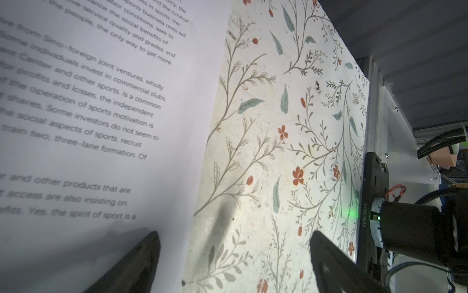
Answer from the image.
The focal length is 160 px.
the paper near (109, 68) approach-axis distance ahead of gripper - 4.5 cm
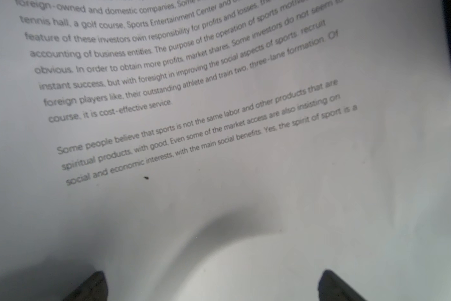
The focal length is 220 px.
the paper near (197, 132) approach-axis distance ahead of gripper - 5.6 cm
